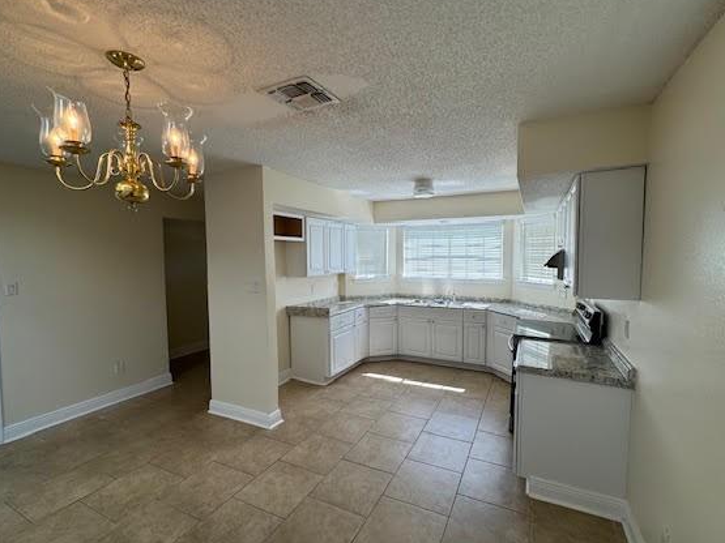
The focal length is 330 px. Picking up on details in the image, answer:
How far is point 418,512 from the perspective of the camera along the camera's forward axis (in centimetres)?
206

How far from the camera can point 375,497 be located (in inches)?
86.1

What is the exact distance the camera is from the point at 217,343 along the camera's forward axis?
343 cm

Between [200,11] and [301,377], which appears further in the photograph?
[301,377]

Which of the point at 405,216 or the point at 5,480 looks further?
the point at 405,216

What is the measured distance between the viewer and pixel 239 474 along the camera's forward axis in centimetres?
246

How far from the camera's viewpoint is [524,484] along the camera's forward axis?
2.28 metres

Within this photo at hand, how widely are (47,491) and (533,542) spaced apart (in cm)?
320

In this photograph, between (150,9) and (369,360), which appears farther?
(369,360)

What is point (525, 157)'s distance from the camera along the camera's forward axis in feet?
6.75

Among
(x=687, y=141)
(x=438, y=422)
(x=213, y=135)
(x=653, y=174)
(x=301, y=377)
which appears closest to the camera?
(x=687, y=141)

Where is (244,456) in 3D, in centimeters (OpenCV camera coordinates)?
(-96, 152, 268)

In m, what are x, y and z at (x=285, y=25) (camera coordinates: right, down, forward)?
(-0.28, -0.89, 1.20)

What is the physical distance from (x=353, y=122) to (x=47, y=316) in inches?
139

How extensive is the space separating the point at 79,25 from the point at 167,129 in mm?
402

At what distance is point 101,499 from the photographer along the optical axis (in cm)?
222

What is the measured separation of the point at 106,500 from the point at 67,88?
2515 millimetres

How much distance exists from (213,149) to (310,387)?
2.87m

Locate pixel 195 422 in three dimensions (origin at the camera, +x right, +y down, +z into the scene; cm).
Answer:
(-164, 149, 325)

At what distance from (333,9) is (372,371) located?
418 centimetres

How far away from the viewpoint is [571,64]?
1437 mm

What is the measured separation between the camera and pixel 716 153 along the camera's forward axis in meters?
1.14

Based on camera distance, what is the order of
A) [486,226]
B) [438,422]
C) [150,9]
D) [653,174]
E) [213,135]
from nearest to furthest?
[150,9] < [653,174] < [213,135] < [438,422] < [486,226]
